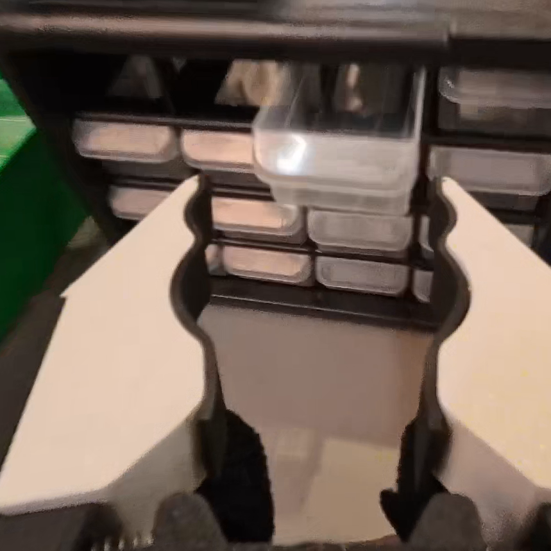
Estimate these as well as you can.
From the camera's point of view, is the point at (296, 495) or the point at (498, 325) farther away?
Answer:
point at (296, 495)
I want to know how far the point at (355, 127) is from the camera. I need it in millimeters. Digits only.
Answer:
205
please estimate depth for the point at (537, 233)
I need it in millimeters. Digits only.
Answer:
239
